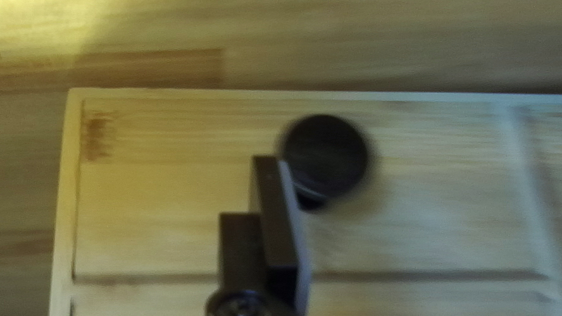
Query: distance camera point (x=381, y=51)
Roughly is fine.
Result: Roughly 26 cm
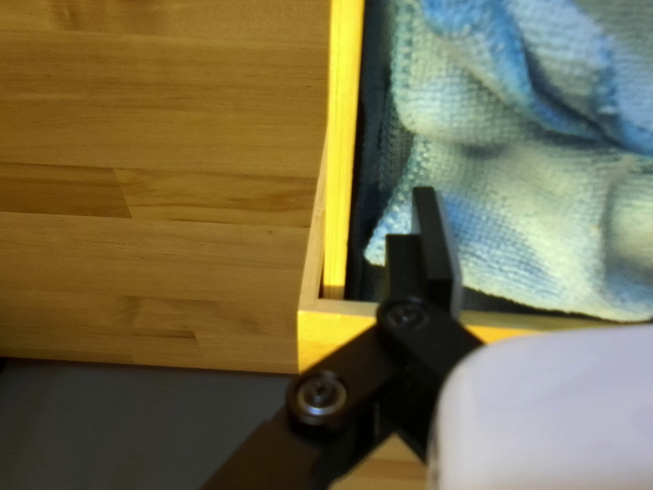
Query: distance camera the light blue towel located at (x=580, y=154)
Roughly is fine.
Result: Roughly 14 cm
